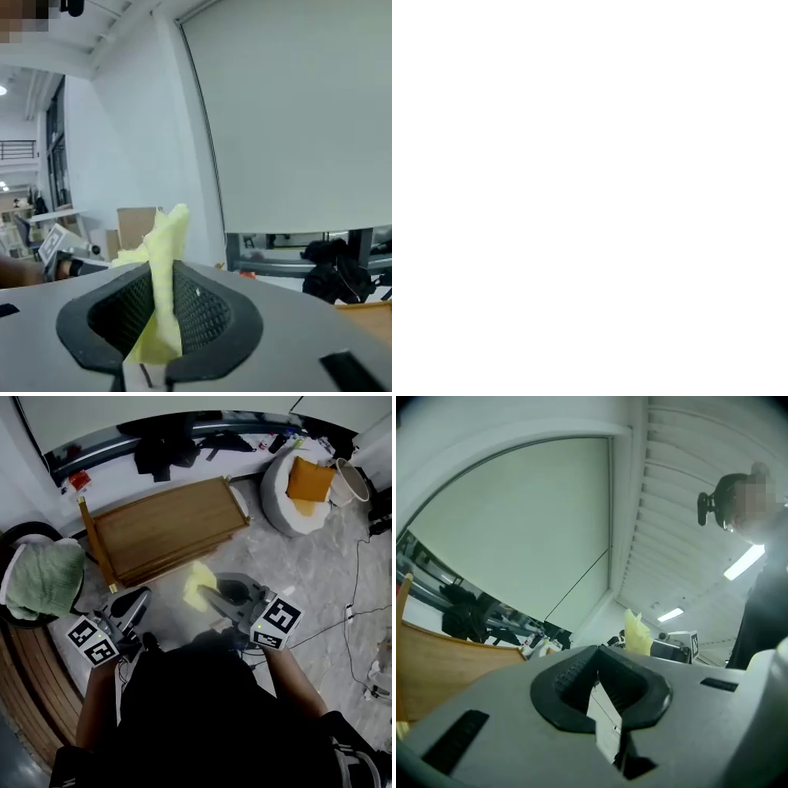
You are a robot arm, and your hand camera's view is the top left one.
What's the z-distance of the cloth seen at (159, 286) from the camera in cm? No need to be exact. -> 9 centimetres
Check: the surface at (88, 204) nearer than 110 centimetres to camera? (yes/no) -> No
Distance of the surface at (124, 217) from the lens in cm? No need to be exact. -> 136 centimetres
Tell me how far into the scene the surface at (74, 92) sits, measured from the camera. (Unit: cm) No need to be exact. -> 174 centimetres
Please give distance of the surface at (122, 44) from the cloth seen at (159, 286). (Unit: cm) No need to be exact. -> 199 centimetres
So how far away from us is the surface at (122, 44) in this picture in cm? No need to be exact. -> 110 centimetres
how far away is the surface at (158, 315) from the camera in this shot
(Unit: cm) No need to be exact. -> 9 centimetres
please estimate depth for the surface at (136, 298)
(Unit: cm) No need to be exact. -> 8 centimetres
